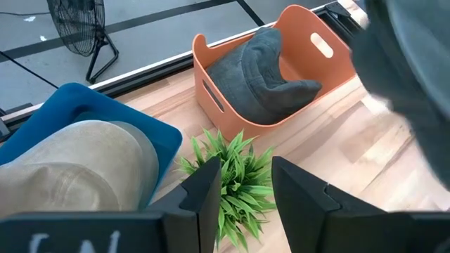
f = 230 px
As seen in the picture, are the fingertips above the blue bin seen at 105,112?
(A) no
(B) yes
(A)
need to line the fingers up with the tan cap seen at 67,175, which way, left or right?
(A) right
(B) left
(B)
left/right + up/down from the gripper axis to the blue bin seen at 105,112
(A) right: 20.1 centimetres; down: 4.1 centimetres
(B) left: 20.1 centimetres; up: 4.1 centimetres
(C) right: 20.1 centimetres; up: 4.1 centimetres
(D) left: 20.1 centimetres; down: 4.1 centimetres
(D)
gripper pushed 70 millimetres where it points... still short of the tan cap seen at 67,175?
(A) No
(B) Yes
(B)
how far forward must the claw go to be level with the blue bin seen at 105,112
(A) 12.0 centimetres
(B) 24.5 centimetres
(B)
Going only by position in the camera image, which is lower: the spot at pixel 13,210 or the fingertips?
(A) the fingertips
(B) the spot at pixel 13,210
(B)
